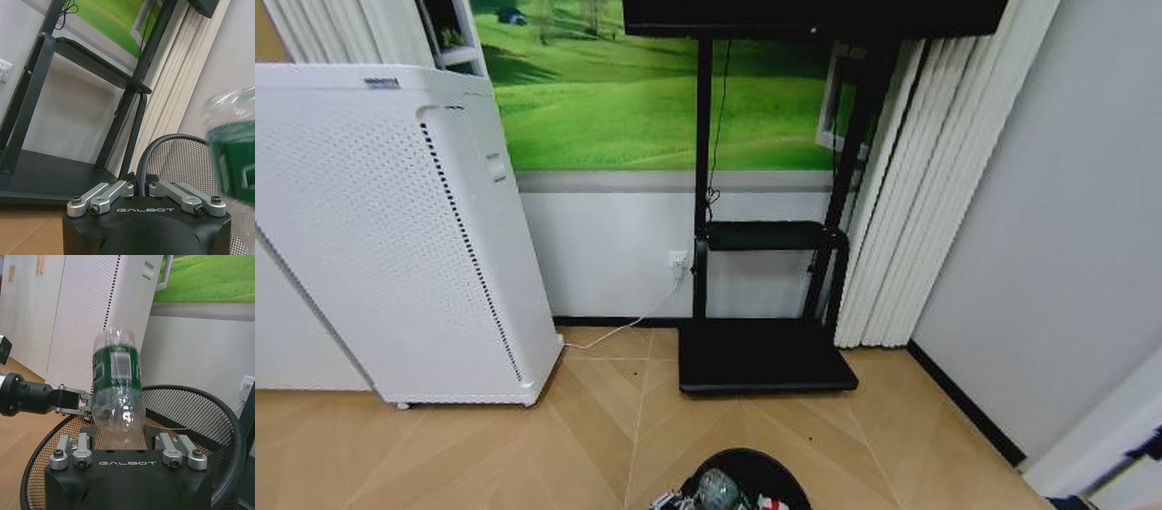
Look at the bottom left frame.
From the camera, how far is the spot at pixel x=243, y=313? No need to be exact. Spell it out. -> one thousand seventy millimetres
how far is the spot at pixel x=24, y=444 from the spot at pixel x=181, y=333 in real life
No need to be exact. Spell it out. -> one thousand fifty-two millimetres
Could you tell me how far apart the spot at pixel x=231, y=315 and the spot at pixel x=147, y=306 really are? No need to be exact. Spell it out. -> four hundred twenty-eight millimetres
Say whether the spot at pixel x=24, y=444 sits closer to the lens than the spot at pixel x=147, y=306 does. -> yes
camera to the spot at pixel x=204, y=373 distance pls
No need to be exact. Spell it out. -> one thousand one hundred ninety-seven millimetres
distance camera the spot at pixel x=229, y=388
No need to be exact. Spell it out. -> one thousand one hundred five millimetres
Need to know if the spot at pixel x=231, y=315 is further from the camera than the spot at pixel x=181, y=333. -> no
